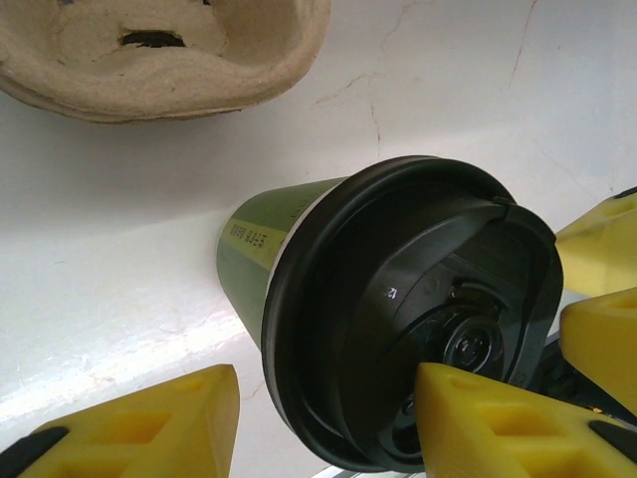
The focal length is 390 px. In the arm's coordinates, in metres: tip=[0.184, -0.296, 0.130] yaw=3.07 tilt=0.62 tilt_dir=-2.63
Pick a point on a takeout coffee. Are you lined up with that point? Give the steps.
Takeout coffee: at (398, 310)
Where the gripper would land if it went straight down: (325, 384)
Error right in the image ~ 0.013 m
Error up in the image ~ 0.019 m
Image right, in the arm's axes = (cos(yaw), sin(yaw)) = (cos(3.07), sin(3.07)) = (-0.997, 0.072)
Image up, in the arm's axes = (-sin(yaw), cos(yaw)) = (-0.072, -0.997)
Move = error right * image right + error up * image up = 0.013 * (-0.997, 0.072) + 0.019 * (-0.072, -0.997) = (-0.014, -0.018) m
New position = tip + move = (0.184, -0.296) + (-0.014, -0.018) = (0.170, -0.314) m
Distance to move = sqrt((-0.014)**2 + (-0.018)**2) = 0.023 m
Lined up (within 0.02 m)? 0.023 >= 0.02, so no
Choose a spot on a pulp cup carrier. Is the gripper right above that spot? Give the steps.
Pulp cup carrier: at (160, 51)
Where the gripper would land if it went straight down: (325, 384)
Error right in the image ~ -0.025 m
Error up in the image ~ 0.086 m
Image right, in the arm's axes = (cos(yaw), sin(yaw)) = (cos(3.07), sin(3.07)) = (-0.997, 0.072)
Image up, in the arm's axes = (-sin(yaw), cos(yaw)) = (-0.072, -0.997)
Move = error right * image right + error up * image up = -0.025 * (-0.997, 0.072) + 0.086 * (-0.072, -0.997) = (0.019, -0.088) m
New position = tip + move = (0.184, -0.296) + (0.019, -0.088) = (0.203, -0.384) m
Distance to move = sqrt(0.019**2 + (-0.088)**2) = 0.090 m
Lined up (within 0.02 m)? 0.090 >= 0.02, so no
